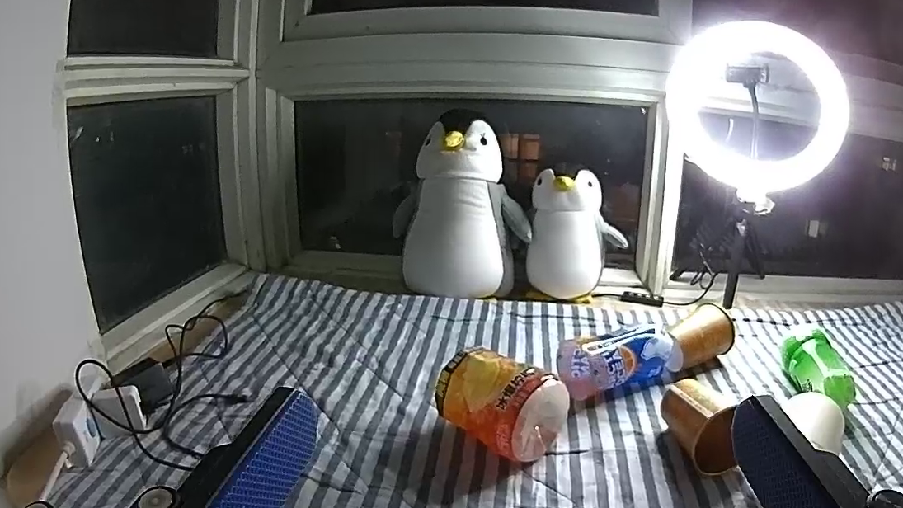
(1) left or right: which way does the orange can at pixel (x=502, y=400) go to reach the brown paper cup at pixel (x=698, y=415)? Return JSON.
Solution: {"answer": "right"}
(2) in this photo, which way does the green cup at pixel (x=813, y=363) have to slide to end up at the orange can at pixel (x=502, y=400): right or left? Return JSON.
Solution: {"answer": "left"}
(3) Robot gripper fingers open to 10 cm: is the orange can at pixel (x=502, y=400) too wide to fit between them? Return JSON.
Solution: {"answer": false}
